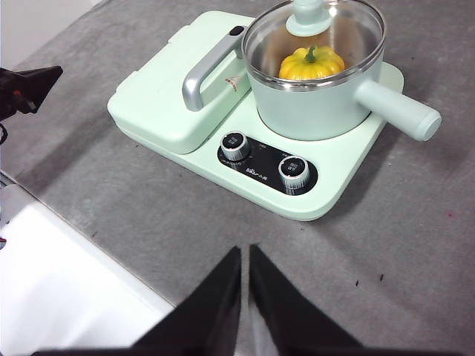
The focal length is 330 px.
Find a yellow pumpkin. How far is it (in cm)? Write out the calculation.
Position in the image: (312, 62)
Edge pixels: (281, 66), (341, 58)
Span in pixels = sqrt((341 - 281)**2 + (66 - 58)**2) = 61 px
True span ~ 7.2 cm
Depth = focal length * true span / span in pixels = 330 * 7.2 / 61 = 39.0 cm
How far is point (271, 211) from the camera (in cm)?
42.4
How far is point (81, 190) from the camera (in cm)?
51.9
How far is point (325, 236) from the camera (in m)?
0.391
